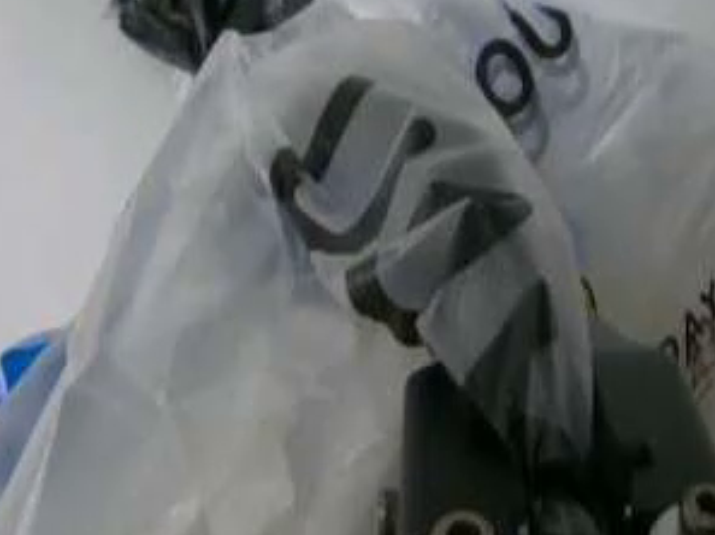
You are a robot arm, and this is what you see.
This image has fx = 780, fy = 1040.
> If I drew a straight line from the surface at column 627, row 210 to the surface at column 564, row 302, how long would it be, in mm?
289
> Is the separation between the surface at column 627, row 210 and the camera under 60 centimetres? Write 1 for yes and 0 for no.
1
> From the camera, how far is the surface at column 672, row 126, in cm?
37.7
